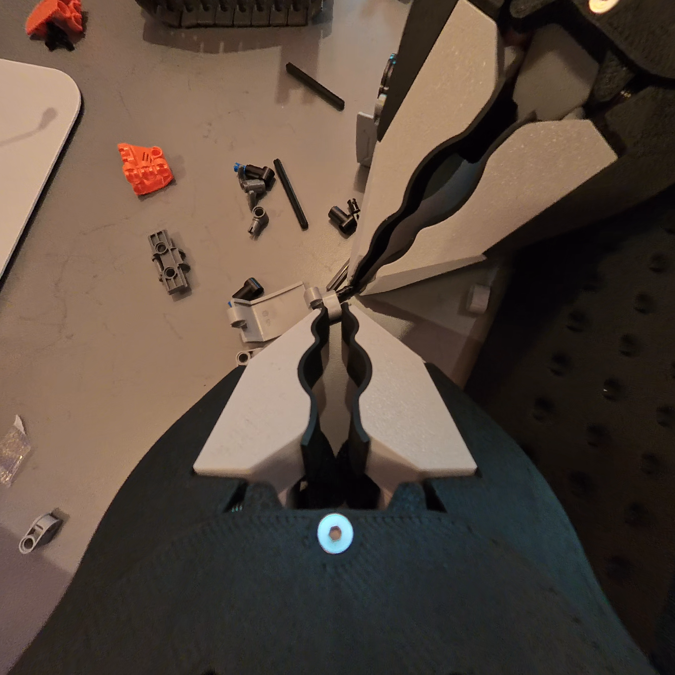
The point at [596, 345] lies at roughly 4.9 in from the camera.
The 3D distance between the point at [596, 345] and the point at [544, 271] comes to 1.6 in.
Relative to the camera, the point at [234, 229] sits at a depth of 6.5 in.
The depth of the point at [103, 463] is 5.8 in.
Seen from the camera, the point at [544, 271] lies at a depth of 5.3 in.
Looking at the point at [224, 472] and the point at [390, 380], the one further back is the point at [390, 380].
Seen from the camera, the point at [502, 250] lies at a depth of 3.9 in.
